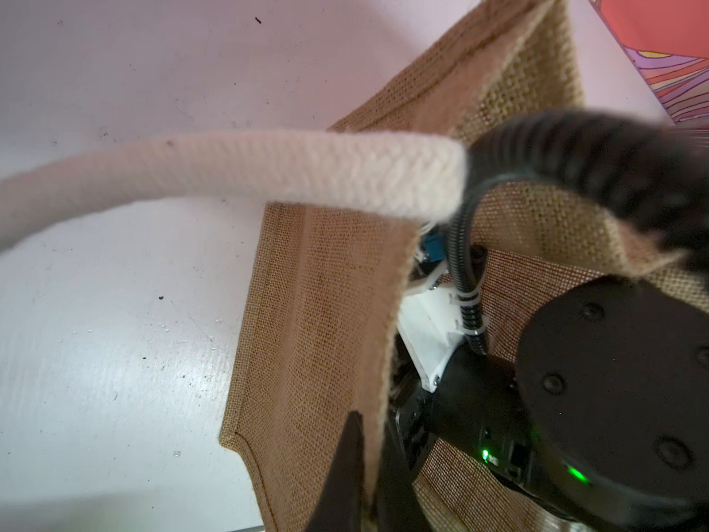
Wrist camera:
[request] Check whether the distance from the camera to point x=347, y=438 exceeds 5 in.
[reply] no
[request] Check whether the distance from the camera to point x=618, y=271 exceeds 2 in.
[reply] yes
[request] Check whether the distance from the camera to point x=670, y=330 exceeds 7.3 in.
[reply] no
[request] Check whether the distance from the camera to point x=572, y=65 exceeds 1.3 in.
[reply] yes
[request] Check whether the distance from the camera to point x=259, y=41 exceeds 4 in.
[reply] yes
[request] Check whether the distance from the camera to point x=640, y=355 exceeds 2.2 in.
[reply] yes
